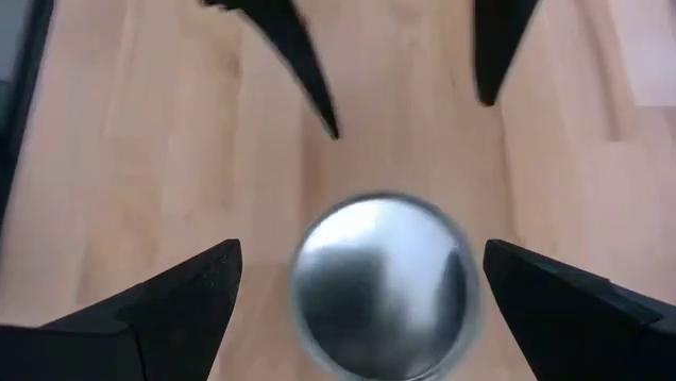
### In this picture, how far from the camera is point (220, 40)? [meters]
0.262 meters

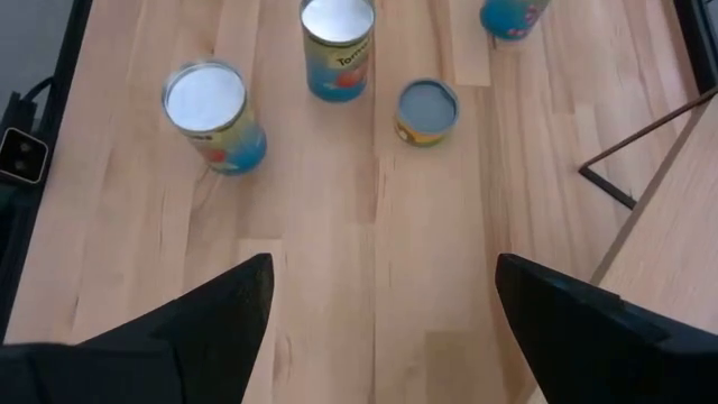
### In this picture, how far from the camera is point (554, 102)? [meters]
0.421 meters

